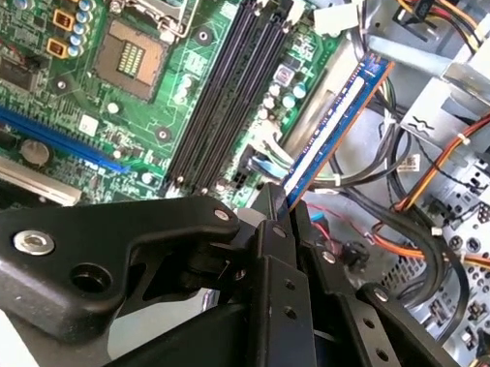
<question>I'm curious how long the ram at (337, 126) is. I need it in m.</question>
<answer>0.061 m</answer>
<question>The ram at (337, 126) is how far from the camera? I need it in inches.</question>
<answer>5.8 in</answer>
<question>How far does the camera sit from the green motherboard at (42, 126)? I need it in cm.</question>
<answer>27.9 cm</answer>
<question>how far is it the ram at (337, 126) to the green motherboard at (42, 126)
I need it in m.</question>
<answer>0.234 m</answer>
